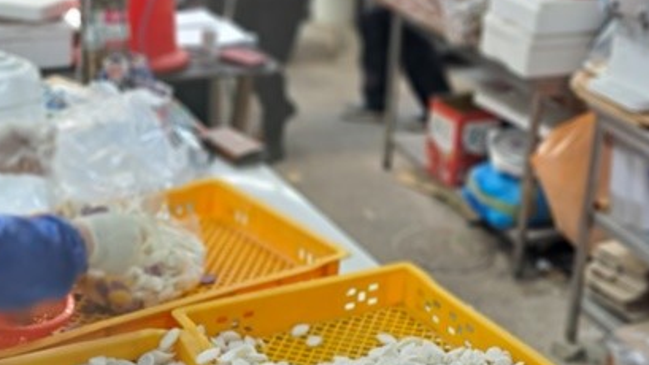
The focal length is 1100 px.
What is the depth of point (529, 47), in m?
3.822
